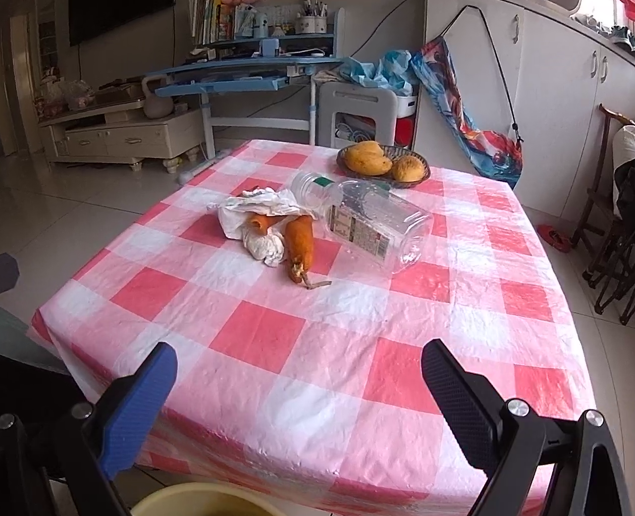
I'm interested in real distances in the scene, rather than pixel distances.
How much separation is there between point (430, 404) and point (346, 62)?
1289mm

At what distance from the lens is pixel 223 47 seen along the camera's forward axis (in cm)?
127.0

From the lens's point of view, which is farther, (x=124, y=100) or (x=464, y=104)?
(x=124, y=100)

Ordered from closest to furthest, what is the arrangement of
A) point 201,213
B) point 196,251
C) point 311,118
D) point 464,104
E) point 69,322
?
point 69,322 < point 196,251 < point 201,213 < point 464,104 < point 311,118

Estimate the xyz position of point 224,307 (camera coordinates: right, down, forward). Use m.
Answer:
(-0.073, 0.039, 0.237)

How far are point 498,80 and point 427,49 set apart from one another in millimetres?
302

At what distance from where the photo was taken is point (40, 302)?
2.442 feet

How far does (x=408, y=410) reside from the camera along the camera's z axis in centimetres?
17.2

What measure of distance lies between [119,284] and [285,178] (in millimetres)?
272

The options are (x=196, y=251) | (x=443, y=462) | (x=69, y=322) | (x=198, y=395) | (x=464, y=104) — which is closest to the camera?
(x=443, y=462)

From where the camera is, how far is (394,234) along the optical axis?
25.2cm

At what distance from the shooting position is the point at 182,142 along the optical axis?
144.8 centimetres

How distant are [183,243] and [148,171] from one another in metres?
1.561

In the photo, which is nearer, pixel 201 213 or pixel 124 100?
pixel 201 213

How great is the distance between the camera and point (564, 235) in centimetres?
112.6

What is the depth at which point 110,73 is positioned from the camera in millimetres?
1583

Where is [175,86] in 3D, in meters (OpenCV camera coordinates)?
(-0.558, -0.694, 1.012)

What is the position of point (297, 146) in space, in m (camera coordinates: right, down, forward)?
(-0.035, -0.203, 0.539)

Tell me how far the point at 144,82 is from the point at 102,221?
0.743 meters

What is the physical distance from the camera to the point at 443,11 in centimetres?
82.1

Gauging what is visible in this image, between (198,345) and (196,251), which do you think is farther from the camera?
(196,251)

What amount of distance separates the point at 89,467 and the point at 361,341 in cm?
19.4

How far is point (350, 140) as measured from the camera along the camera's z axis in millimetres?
1255
